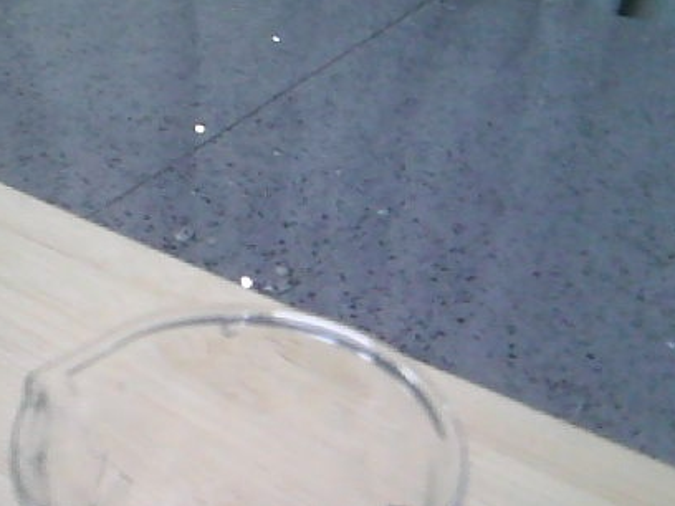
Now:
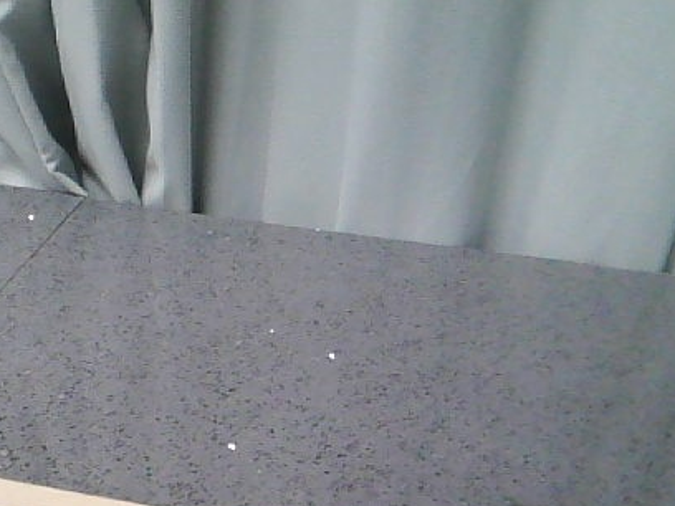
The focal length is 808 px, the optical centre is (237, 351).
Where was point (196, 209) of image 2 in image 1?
[624, 11]
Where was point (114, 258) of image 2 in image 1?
[492, 52]
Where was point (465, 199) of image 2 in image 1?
out of view
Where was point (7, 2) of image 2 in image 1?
out of view
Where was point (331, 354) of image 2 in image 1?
out of view
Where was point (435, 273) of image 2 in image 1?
out of view
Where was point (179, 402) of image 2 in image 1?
[577, 257]
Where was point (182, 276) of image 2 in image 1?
[596, 88]
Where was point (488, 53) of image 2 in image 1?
out of view
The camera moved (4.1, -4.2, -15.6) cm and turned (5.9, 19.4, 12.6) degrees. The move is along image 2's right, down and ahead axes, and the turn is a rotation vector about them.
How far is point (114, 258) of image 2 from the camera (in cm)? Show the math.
Match in image 1: (492, 52)
Lens distortion: small
With the camera's turn undone = (492, 52) rotated by (-5.9, -19.4, -12.6) degrees = (152, 136)
Disparity in y = 136 - 258 = -122 px
Pixels from centre = 136 - 351 = -215 px
Depth = (focal length * move down - pixels from centre * move ahead) / disparity = (808 * (-4.2) - (-215) * (-15.6)) / (-122) = (-3393.6 - 3354) / (-122) = -6747.6 / (-122) = 55.3 cm
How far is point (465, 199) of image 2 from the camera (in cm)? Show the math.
Match in image 1: out of view, so can't triangulate
Depth by eye ≈ 58.5 cm
